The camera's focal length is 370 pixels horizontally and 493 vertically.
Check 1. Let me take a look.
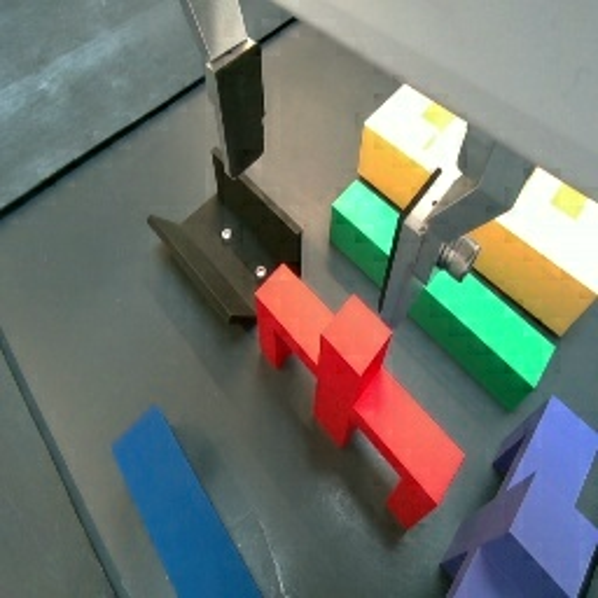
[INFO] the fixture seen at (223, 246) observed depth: 36.2 cm
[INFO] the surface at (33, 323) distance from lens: 33.2 cm
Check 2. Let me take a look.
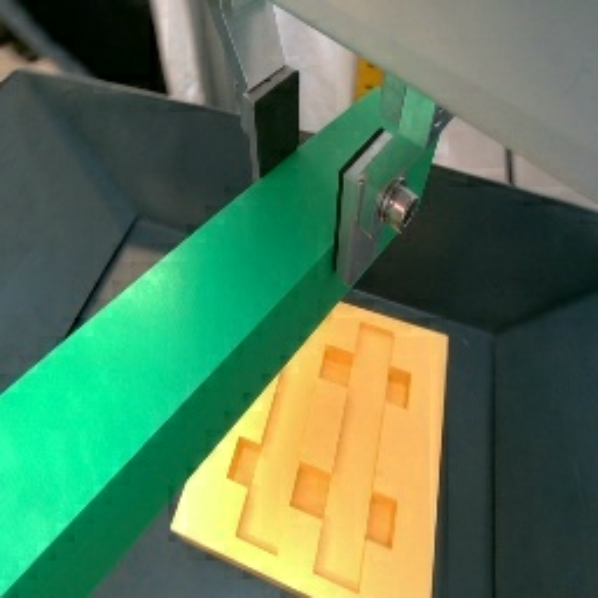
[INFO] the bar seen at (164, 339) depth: 10.4 cm
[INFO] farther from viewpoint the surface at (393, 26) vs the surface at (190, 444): the surface at (190, 444)
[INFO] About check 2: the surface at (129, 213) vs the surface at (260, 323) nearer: the surface at (260, 323)
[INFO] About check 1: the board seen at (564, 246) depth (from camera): 29.9 cm
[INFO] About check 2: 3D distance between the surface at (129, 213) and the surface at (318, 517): 43.1 cm
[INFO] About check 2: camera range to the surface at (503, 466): 38.8 cm
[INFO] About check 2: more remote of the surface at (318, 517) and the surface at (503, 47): the surface at (318, 517)
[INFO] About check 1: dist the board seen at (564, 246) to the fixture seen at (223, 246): 30.1 cm
